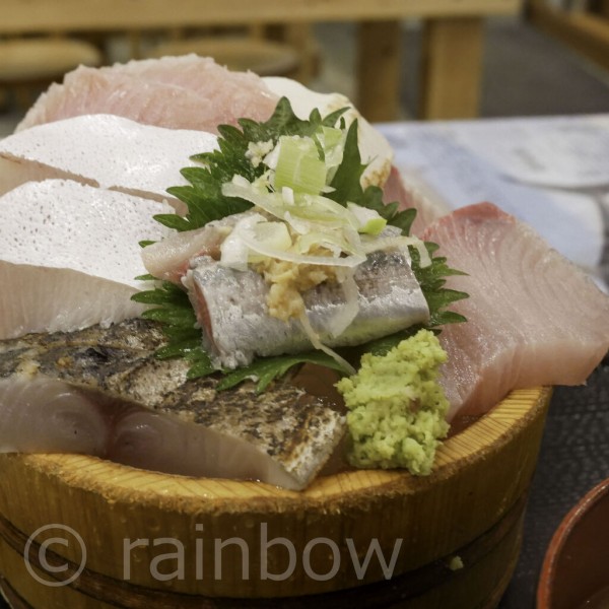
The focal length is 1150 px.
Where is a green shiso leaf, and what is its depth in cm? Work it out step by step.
Location: (220, 207)
Edge pixels: (138, 277), (415, 213)
Size in the image = √((415 − 138)² + (277 − 213)²) = 284 px
Real size ≈ 7.5 cm
Distance from the camera = focal length × real size ÷ size in the image = 1150 × 7.5 ÷ 284 = 30.4 cm
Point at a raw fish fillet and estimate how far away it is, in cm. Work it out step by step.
Location: (157, 93)
Edge pixels: (36, 102), (275, 95)
Size in the image = √((275 − 36)² + (102 − 95)²) = 239 px
Real size ≈ 7.4 cm
Distance from the camera = focal length × real size ÷ size in the image = 1150 × 7.4 ÷ 239 = 35.6 cm
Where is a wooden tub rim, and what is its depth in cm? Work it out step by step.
Location: (290, 500)
Edge pixels: (10, 456), (546, 403)
Size in the image = √((546 − 10)² + (456 − 403)²) = 539 px
Real size ≈ 12.3 cm
Distance from the camera = focal length × real size ÷ size in the image = 1150 × 12.3 ÷ 539 = 26.2 cm
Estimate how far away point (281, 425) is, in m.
0.26
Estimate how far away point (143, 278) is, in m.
0.29
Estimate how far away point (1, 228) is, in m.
0.30
